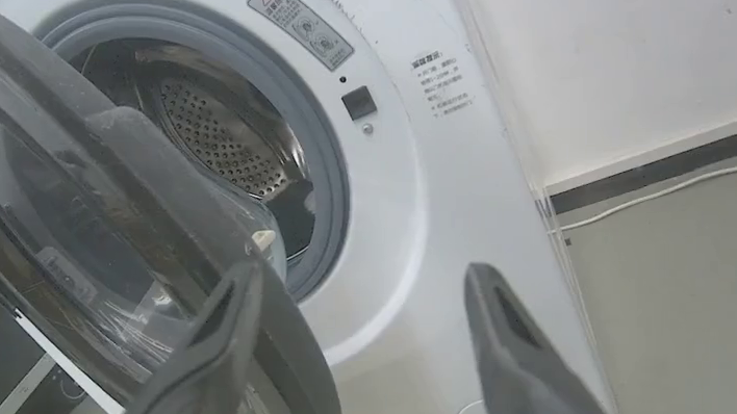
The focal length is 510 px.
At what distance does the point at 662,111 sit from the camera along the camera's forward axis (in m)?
0.90

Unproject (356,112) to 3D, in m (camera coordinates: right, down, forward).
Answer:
(-0.010, -0.075, 0.418)

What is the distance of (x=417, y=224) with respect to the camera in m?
0.45

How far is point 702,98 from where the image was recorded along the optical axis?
2.875ft

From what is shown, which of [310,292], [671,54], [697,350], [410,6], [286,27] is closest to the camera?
[410,6]

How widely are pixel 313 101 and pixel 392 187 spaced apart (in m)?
0.10

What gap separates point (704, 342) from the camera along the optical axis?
63.9 centimetres

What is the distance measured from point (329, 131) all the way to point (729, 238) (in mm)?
668

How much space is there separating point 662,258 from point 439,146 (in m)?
0.58

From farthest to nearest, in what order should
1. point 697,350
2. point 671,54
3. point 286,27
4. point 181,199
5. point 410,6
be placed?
point 671,54, point 697,350, point 286,27, point 410,6, point 181,199

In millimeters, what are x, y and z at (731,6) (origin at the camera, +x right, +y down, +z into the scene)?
(553, -306, 807)

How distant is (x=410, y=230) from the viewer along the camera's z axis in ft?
1.51

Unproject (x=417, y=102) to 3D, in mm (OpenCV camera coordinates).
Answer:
(36, -77, 386)

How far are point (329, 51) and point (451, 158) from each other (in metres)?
0.12

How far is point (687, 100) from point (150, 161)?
93.7 centimetres

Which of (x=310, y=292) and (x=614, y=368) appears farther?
(x=614, y=368)

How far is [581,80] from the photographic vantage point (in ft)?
2.94

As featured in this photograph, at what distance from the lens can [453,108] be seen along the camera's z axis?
1.260 ft

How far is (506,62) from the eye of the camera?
0.90 meters

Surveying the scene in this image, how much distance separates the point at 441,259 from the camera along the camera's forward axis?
0.45 m

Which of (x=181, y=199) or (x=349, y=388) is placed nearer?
(x=181, y=199)

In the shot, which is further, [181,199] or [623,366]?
[623,366]

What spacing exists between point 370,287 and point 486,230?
0.13m
